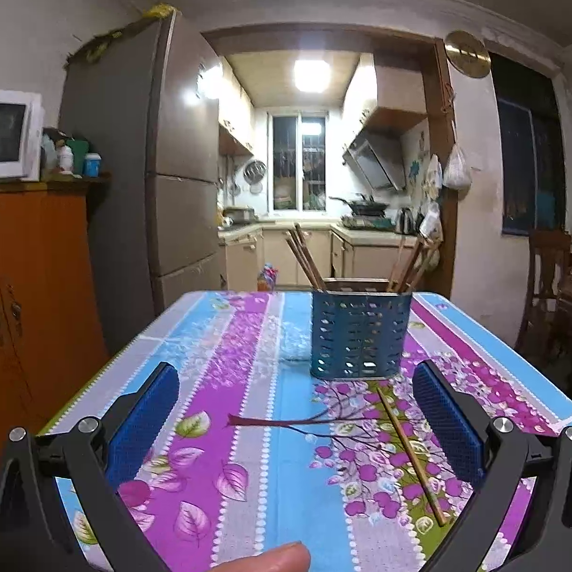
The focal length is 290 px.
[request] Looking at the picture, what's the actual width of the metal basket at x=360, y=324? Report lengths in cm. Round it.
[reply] Around 14cm across.
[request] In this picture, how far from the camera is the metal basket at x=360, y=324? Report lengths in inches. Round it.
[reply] Looks like 16in.
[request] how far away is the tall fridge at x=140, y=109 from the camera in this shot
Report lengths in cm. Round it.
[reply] It's 80cm away.
